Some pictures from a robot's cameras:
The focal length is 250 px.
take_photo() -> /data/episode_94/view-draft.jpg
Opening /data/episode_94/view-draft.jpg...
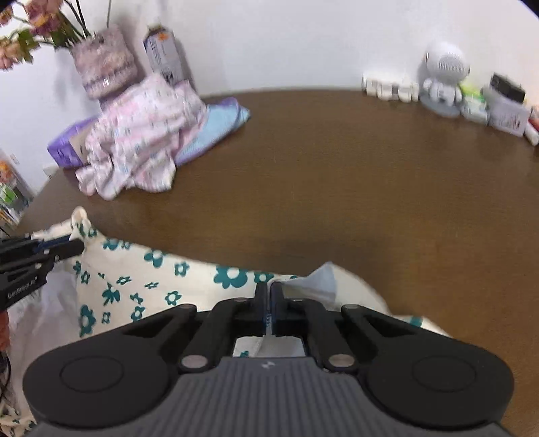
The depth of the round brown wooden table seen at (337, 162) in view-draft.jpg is 11.0 inches.
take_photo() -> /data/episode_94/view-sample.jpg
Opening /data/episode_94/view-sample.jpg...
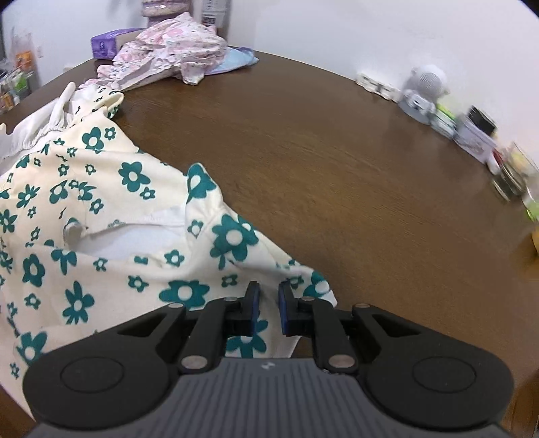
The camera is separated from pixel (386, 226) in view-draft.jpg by 8.4 inches.
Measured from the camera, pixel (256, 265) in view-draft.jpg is 8.2 inches away.
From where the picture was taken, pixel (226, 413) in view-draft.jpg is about 1.6 inches away.
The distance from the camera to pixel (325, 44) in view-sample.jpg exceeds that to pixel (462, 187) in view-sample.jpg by 5.5 inches.
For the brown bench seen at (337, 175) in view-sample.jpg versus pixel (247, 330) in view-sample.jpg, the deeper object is the brown bench seen at (337, 175) in view-sample.jpg.
